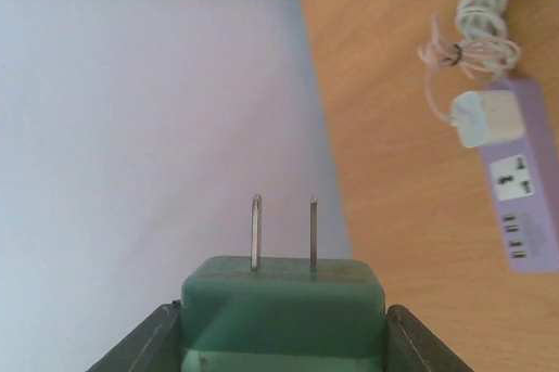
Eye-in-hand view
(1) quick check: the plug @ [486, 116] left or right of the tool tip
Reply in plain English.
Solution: The plug @ [486, 116] lies to the gripper's right.
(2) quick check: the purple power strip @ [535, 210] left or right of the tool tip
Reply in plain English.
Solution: The purple power strip @ [535, 210] lies to the gripper's right.
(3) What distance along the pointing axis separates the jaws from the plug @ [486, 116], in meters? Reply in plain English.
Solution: The gripper's remaining advance to be level with the plug @ [486, 116] is 0.24m.
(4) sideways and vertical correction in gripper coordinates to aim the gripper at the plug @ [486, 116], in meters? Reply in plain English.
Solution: Aligning the claw with the plug @ [486, 116] in the gripper's frame takes 0.15m right and 0.03m down.
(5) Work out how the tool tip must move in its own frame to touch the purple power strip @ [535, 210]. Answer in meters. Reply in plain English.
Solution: In the end effector's own frame, reaching the purple power strip @ [535, 210] takes a move of 0.20m right, 0.10m down and 0.22m forward.
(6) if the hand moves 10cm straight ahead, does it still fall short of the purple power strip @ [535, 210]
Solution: Yes
